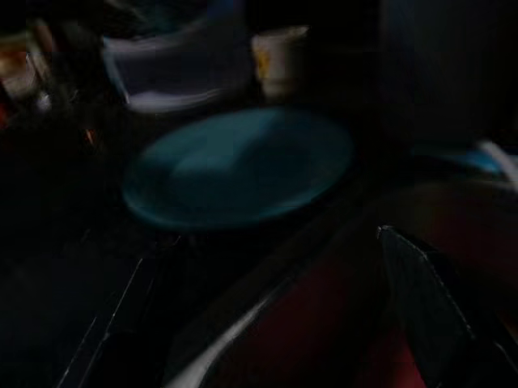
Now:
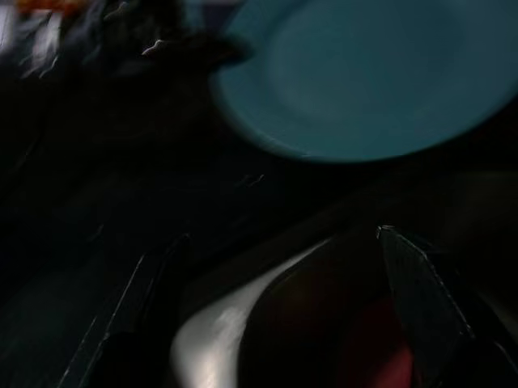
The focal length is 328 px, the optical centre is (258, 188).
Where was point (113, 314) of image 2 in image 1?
on the gripper
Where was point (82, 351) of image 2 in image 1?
on the gripper
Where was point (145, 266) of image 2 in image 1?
on the gripper
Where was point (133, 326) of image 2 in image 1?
on the gripper
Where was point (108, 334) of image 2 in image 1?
on the gripper
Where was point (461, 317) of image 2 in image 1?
on the gripper
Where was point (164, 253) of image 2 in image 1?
on the gripper
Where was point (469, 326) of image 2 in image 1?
on the gripper
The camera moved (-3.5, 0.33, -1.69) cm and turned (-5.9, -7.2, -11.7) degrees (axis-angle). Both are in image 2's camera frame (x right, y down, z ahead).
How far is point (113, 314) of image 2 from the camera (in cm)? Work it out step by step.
In image 1: it moves with the camera, so can't triangulate
Depth ≈ 6.7 cm
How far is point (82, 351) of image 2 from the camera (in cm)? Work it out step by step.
In image 1: it moves with the camera, so can't triangulate
Depth ≈ 6.0 cm
